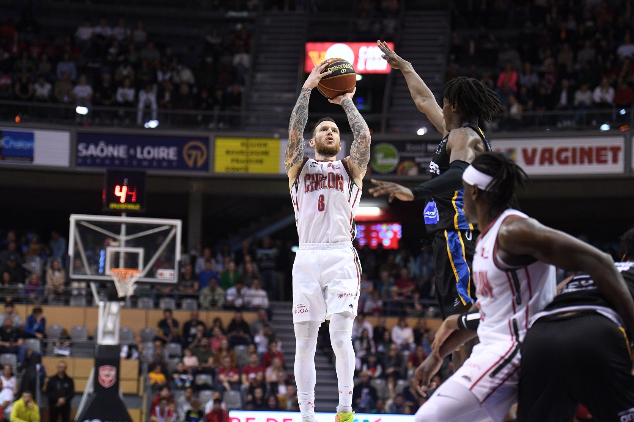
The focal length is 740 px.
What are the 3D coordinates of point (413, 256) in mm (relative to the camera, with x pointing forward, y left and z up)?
(23031, -3004, -1425)

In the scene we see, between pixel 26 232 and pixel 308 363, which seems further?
pixel 26 232

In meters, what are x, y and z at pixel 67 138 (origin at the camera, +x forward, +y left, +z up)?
(20.58, 6.94, 2.01)

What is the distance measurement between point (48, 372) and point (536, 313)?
14.0 m

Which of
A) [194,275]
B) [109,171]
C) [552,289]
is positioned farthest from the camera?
[194,275]

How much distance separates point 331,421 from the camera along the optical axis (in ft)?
26.4

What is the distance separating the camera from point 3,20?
25594 millimetres

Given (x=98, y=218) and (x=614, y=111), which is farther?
(x=614, y=111)

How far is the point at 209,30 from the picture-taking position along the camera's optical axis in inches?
1082

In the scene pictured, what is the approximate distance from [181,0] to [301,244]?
24106 millimetres

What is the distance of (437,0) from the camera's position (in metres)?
25.7

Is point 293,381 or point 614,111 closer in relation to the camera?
point 293,381

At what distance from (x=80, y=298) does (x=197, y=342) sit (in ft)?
11.0

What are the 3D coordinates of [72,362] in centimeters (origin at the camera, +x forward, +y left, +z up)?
(1551, 513, -319)

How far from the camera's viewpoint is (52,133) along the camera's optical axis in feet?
67.3

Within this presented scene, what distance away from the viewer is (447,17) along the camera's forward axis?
25.3 metres

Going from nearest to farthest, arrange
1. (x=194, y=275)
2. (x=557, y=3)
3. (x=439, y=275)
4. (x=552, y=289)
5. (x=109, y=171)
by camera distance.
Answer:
(x=552, y=289) < (x=439, y=275) < (x=109, y=171) < (x=194, y=275) < (x=557, y=3)

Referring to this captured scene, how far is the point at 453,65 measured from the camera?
23016 mm

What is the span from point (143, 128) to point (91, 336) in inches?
260

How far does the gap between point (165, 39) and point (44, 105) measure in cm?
758

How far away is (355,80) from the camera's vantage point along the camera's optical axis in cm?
628

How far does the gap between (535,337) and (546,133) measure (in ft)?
57.2

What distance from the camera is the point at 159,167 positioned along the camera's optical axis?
21188mm
